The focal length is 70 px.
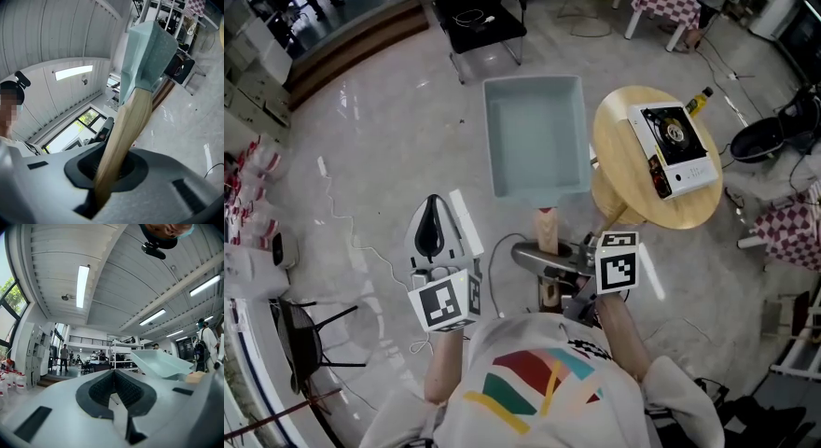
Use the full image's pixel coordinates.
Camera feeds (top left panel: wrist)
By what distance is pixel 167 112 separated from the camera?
60.08 inches

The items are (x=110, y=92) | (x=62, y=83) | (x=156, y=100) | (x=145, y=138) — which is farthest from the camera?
(x=110, y=92)

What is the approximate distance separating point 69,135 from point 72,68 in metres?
2.40

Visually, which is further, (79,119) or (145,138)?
(79,119)

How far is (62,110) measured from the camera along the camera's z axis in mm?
2091

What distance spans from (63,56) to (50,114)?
1.83m

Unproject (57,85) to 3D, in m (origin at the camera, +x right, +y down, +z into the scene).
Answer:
(-1.549, -0.753, 1.414)

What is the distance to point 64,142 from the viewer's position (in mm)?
2033

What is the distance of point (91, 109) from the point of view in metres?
3.29

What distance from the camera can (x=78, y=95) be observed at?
8.205 feet

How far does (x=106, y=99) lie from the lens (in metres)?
3.73

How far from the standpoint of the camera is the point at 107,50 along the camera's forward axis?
7.495 ft

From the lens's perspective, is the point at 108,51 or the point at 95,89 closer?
the point at 108,51

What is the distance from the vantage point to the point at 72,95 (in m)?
2.21

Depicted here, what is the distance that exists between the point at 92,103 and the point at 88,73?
4.679ft

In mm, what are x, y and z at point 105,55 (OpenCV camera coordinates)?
(-270, -2561, 2401)

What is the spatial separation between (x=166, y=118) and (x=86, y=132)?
2812mm

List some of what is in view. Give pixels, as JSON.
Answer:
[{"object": "handle", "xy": [120, 136]}, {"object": "pan", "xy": [148, 48]}]
